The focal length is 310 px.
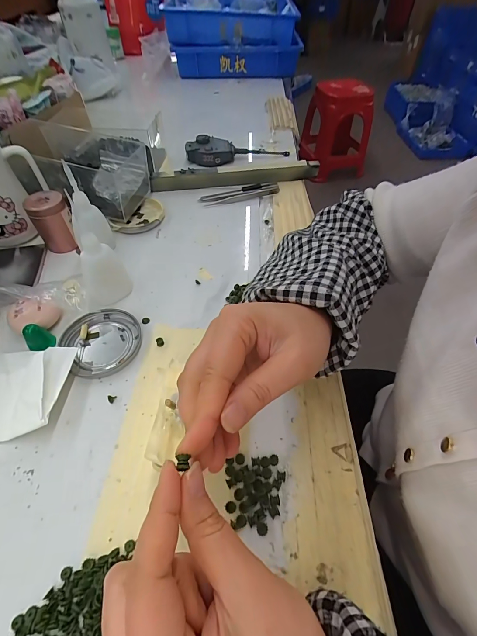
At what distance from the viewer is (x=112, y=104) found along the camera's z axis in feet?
2.686

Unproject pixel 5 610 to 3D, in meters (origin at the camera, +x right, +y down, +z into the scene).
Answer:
(-0.146, 0.184, 0.192)

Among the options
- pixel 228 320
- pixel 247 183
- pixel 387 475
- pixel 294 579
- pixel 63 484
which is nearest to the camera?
pixel 228 320

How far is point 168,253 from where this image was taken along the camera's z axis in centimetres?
40.6

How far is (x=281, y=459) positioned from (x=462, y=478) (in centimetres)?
12.0

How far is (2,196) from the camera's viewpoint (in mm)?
367

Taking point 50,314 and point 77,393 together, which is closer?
point 77,393

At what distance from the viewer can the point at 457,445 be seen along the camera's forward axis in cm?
20.1

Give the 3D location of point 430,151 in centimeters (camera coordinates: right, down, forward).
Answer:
(141.6, -122.7, 224.6)

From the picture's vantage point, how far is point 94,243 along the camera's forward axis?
30.4 centimetres

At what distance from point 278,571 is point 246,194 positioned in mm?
462

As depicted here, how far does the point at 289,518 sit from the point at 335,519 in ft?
0.110

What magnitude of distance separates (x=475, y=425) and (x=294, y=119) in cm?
70.6

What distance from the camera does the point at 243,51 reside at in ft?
2.840

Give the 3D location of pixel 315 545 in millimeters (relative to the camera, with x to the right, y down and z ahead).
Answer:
(53, 159, 213)

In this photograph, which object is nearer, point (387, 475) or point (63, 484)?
point (63, 484)

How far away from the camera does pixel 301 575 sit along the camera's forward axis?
0.203 meters

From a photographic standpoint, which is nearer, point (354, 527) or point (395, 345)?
point (354, 527)

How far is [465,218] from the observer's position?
0.752 ft

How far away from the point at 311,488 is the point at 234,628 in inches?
5.22

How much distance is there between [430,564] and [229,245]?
0.366 meters

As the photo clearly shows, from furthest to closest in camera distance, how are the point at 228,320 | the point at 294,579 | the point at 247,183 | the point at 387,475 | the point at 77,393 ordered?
the point at 247,183 > the point at 387,475 > the point at 77,393 > the point at 294,579 > the point at 228,320

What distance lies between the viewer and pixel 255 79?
2.937ft
